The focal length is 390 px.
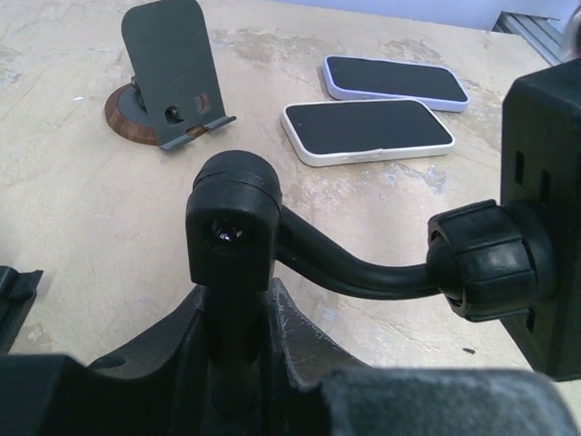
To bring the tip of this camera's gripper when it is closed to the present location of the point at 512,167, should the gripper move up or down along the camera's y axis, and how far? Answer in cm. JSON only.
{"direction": "up", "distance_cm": 4.1}

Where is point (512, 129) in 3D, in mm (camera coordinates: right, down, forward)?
(62, -25, 112)

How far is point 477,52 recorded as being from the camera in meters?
0.543

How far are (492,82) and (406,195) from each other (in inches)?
10.65

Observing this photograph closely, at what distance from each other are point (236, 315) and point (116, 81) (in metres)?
0.339

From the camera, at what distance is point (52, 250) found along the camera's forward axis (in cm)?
23.0

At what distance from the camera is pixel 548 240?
10.2 cm

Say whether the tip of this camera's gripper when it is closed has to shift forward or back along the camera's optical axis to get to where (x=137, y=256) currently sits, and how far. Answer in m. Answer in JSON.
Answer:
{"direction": "forward", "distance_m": 0.091}

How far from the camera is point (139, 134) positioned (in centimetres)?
30.6

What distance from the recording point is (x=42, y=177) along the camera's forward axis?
10.47 inches

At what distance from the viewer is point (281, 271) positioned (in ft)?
0.820

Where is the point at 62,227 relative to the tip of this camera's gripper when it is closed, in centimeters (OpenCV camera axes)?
(-13.0, -2.0, 9.4)

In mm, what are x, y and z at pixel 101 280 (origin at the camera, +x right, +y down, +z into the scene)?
(-112, 37, 223)

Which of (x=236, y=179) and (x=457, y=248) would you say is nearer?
(x=236, y=179)

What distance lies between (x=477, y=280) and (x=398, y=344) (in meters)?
0.145

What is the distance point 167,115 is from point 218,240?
0.252m

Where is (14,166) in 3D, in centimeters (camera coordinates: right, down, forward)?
(-20.1, -3.7, 26.8)

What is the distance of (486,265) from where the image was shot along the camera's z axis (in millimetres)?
100

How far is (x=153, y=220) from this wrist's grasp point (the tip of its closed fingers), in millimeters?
137

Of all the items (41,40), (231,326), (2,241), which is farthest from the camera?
(41,40)

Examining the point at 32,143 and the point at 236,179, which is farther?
the point at 32,143

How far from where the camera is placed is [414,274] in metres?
0.102

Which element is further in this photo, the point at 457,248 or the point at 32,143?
the point at 32,143

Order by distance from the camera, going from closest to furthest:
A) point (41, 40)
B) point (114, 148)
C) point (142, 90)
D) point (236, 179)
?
point (236, 179) → point (142, 90) → point (114, 148) → point (41, 40)

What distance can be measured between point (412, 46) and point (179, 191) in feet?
1.302

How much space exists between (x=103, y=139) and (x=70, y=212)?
0.259ft

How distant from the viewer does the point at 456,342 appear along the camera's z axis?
239 millimetres
